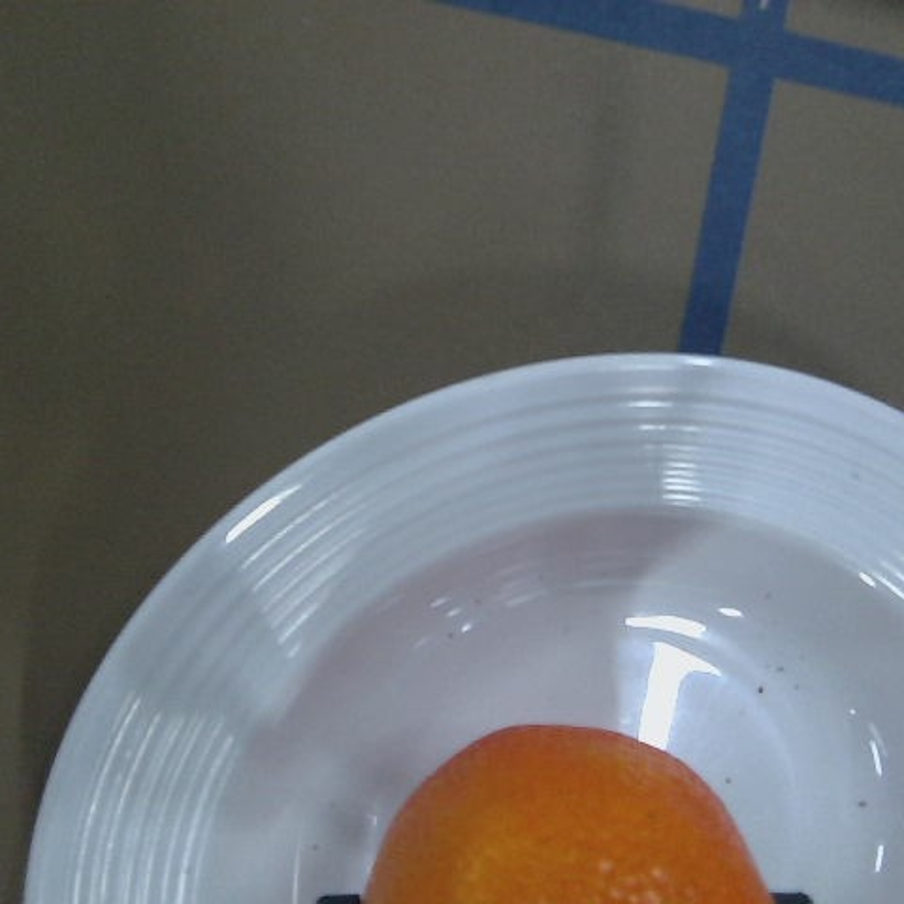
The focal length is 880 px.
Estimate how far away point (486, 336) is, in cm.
18.2
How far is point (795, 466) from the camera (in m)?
0.159
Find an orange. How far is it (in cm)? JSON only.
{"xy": [554, 814], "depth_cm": 13.4}
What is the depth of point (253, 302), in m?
0.176
